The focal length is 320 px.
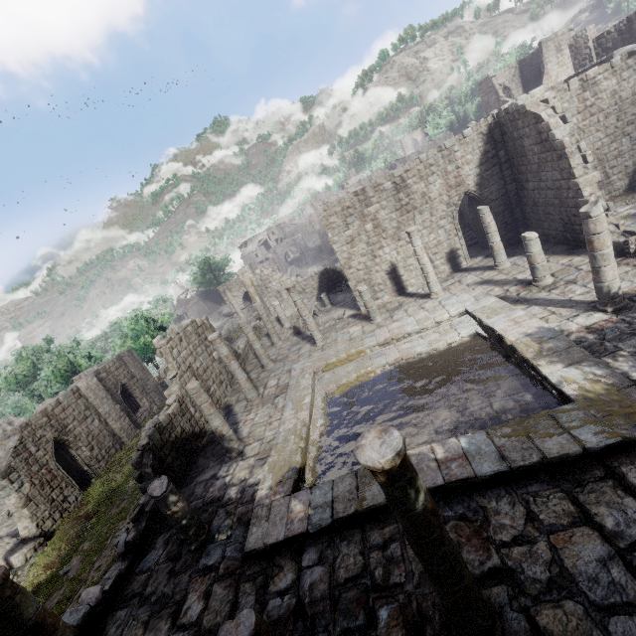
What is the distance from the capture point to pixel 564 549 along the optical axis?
5266mm

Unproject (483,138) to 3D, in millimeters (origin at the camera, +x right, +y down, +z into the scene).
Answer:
(8845, -9589, 17000)

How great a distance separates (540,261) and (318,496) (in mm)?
12000

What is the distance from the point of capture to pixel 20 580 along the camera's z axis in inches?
599

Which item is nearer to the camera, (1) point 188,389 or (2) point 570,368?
(2) point 570,368

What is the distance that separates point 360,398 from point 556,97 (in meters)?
18.1

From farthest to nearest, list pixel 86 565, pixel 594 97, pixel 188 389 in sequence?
1. pixel 594 97
2. pixel 86 565
3. pixel 188 389

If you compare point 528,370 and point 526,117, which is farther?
point 526,117

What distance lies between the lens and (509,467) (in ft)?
21.5

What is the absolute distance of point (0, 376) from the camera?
1485 inches

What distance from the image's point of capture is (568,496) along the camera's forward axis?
590 centimetres

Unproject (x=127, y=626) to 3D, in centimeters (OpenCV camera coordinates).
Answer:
(-478, 775, 799)

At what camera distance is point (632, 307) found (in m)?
9.44

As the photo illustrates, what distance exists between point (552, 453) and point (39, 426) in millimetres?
26004

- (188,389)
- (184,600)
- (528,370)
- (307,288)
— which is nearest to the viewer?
(184,600)

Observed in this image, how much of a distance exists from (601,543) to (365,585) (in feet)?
13.5

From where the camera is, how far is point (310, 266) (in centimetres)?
6744

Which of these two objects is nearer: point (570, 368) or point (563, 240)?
point (570, 368)

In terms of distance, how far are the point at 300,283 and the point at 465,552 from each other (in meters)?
25.8

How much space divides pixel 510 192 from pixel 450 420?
1449 cm

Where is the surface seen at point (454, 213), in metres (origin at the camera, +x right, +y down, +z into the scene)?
(7.84, -6.01, 18.23)

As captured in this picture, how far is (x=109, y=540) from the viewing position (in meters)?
14.7

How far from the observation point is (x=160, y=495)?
28.7 ft
